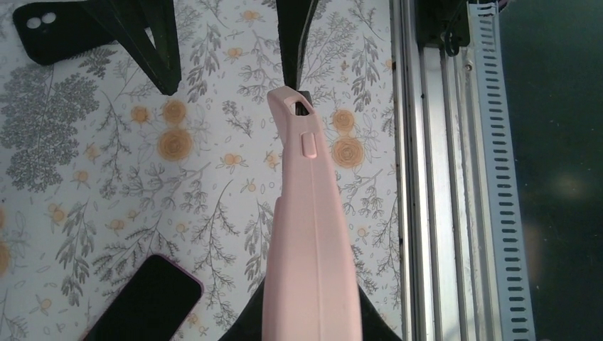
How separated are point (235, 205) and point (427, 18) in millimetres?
353

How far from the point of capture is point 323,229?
0.219ft

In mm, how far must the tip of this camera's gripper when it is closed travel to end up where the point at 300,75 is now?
105

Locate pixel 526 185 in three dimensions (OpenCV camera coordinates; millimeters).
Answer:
(279, 20, 380)

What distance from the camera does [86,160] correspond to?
343 mm

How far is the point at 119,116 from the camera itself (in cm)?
35.6

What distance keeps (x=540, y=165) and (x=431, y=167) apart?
0.478 ft

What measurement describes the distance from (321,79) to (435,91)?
0.151m

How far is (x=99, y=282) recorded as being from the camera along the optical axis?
1.047 ft

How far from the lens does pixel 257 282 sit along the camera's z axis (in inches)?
13.13

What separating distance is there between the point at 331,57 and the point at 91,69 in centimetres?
29.3

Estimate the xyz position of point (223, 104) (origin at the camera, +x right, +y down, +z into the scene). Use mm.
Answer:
(-95, -78, 371)

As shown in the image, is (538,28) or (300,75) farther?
(538,28)

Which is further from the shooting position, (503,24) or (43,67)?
(503,24)

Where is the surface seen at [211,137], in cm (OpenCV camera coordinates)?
(-10.7, -3.8, 36.1)

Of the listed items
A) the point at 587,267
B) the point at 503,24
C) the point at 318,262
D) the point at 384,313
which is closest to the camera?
the point at 318,262

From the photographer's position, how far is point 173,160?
13.85 inches

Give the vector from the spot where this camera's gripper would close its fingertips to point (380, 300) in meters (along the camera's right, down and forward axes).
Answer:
(0.085, 0.111, 0.247)

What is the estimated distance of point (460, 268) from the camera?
35.5 cm

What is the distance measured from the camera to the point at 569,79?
41.7cm

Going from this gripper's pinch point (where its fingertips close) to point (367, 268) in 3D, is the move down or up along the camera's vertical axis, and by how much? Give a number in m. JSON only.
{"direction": "down", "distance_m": 0.077}

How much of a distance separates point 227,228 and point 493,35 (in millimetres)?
438

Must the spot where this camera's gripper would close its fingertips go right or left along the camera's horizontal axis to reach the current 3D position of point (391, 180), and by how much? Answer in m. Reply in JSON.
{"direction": "right", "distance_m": 0.105}

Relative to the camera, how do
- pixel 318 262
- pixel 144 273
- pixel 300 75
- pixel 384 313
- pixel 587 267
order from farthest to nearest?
1. pixel 587 267
2. pixel 384 313
3. pixel 144 273
4. pixel 300 75
5. pixel 318 262

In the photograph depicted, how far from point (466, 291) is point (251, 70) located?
365 mm

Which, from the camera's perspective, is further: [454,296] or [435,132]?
[435,132]

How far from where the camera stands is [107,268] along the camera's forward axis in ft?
1.058
